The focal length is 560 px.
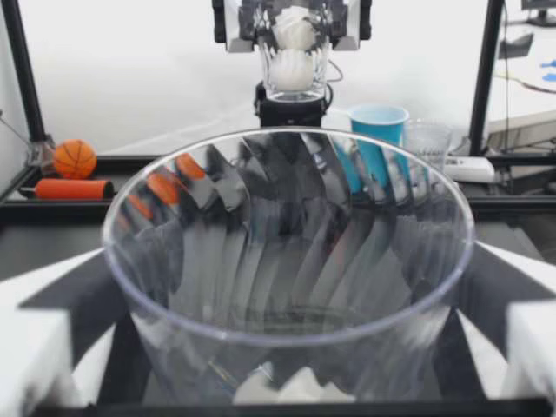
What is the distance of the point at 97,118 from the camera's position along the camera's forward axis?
97.2 centimetres

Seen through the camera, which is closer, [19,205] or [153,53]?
[19,205]

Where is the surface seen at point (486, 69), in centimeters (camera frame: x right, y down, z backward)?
(30.6, -21.9, -88.8)

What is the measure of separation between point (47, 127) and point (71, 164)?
0.118m

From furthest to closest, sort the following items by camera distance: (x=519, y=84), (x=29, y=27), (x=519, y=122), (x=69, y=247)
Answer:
1. (x=519, y=84)
2. (x=519, y=122)
3. (x=29, y=27)
4. (x=69, y=247)

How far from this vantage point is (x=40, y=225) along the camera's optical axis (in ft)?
2.528

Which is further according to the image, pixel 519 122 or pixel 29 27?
pixel 519 122

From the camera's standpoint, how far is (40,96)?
921 mm

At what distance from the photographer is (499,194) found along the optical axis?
0.862 metres

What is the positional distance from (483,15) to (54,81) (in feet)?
2.366

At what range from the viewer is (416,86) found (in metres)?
0.993

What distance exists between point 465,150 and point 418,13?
244mm

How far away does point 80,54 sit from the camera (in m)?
0.912

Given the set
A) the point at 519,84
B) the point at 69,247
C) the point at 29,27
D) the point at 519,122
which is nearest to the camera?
the point at 69,247

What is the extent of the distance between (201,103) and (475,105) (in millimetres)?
488

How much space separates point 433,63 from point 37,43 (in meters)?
0.658

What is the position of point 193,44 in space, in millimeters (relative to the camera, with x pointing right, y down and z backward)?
(-178, -281, -966)

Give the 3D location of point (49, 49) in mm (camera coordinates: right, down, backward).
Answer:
(-397, -253, -893)

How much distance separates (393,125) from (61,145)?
1.712 feet

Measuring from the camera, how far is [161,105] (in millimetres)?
1004

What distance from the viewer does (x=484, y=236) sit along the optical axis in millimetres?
746

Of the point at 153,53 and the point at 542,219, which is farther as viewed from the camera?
the point at 153,53

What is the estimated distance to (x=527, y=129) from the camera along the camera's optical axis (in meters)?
1.111
